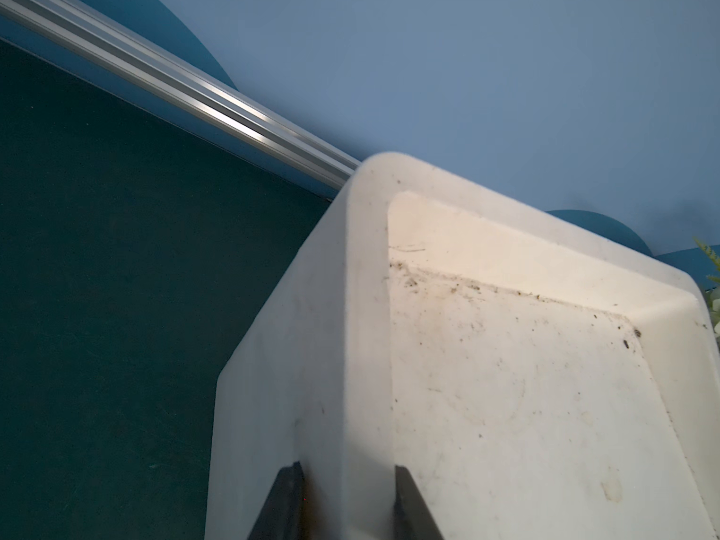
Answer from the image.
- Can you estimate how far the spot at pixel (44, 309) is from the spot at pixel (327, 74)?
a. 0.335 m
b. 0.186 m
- a. 0.335 m
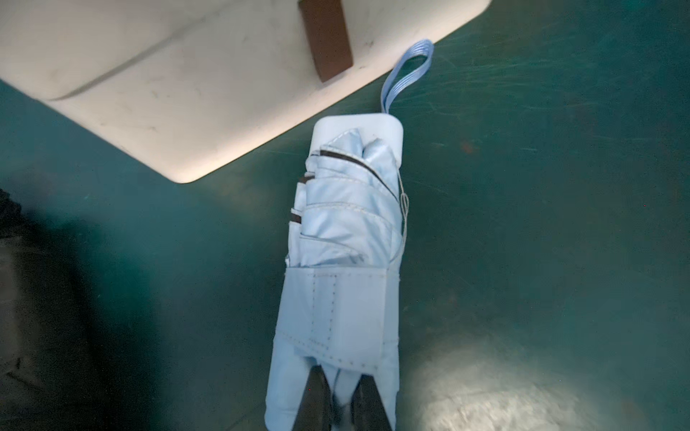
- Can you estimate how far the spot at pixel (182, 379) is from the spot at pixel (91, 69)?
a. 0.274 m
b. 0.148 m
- b. 0.148 m
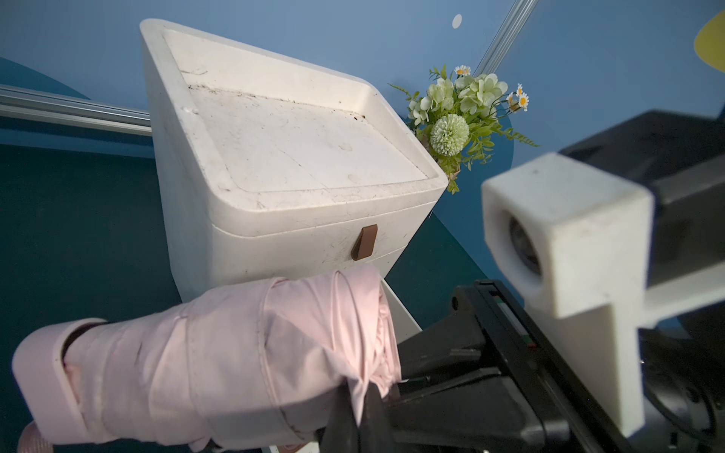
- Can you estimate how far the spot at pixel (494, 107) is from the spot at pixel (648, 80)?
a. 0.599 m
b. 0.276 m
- b. 0.276 m
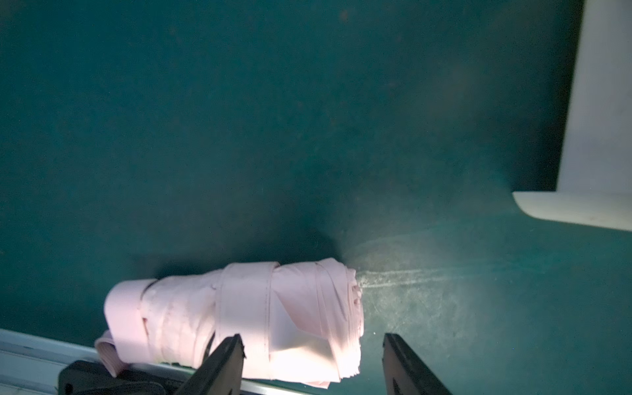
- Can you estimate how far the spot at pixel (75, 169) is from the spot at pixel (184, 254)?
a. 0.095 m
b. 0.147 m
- a. 0.095 m
